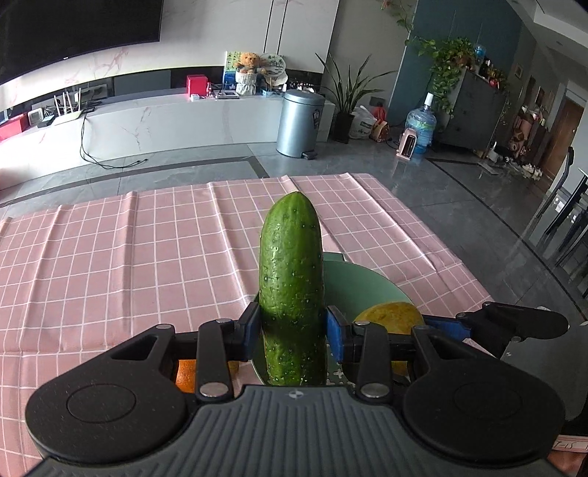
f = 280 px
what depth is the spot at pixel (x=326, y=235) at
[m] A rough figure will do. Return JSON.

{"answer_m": 0.5}

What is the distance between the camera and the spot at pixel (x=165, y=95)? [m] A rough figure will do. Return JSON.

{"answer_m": 1.4}

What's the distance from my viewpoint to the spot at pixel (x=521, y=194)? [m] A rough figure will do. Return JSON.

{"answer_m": 2.4}

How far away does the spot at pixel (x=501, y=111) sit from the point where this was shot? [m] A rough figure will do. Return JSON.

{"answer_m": 2.4}

